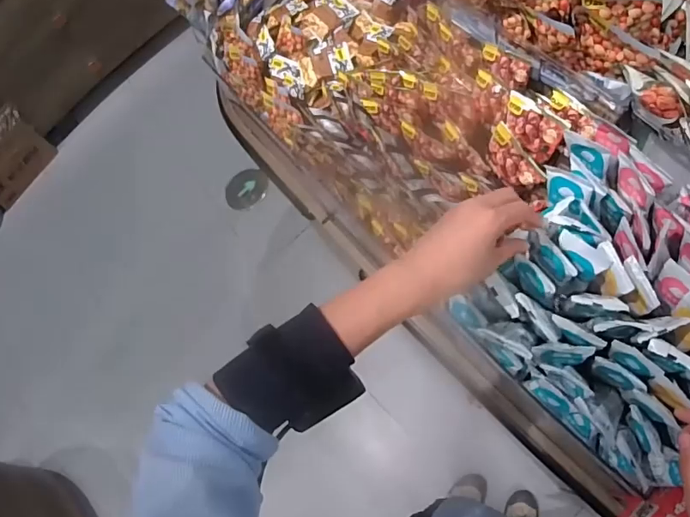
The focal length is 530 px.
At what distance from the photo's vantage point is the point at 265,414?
39.1cm

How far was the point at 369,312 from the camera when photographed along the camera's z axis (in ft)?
1.288

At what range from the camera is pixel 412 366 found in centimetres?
133.3

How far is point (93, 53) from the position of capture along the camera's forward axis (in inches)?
77.02

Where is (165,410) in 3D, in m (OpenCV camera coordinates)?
(-0.138, 0.112, 0.369)

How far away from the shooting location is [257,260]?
5.784ft

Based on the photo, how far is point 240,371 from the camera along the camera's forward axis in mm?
389

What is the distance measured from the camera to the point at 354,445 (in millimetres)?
1375

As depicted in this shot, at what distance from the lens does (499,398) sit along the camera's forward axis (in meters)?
0.677

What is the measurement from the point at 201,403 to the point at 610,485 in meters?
0.515

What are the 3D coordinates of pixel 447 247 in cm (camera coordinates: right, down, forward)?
(7.7, -0.8, 39.2)

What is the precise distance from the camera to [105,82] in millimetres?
2142

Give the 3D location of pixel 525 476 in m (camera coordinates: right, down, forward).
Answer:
(0.450, 0.582, 1.252)

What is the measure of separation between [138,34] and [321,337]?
2.168 m
